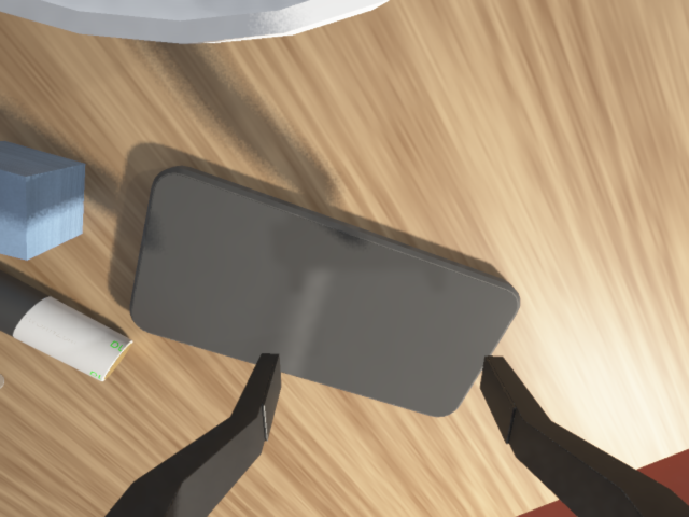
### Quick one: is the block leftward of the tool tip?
Yep.

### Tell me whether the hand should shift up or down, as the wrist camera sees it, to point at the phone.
Up.

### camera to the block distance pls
Roughly 11.6 centimetres.

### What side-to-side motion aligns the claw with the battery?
11.8 centimetres left.

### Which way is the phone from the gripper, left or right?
Left.

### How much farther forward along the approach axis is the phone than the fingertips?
Roughly 3.2 centimetres.

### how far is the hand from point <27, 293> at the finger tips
Roughly 13.4 centimetres.

